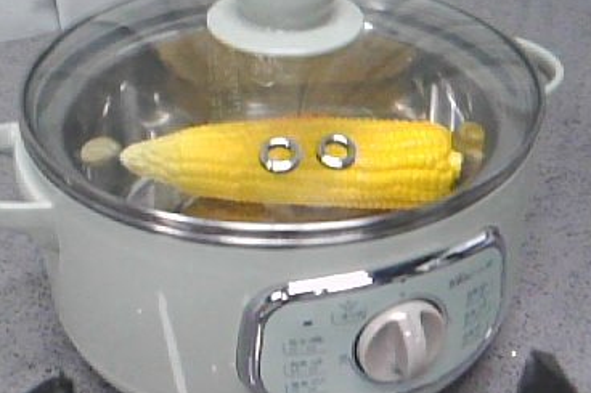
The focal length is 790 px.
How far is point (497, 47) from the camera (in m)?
0.389
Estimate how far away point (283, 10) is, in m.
0.325
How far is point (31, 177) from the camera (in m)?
0.327
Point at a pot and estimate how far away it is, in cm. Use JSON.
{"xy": [277, 315], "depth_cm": 29.4}
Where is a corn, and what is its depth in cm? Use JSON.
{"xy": [402, 162], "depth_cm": 40.0}
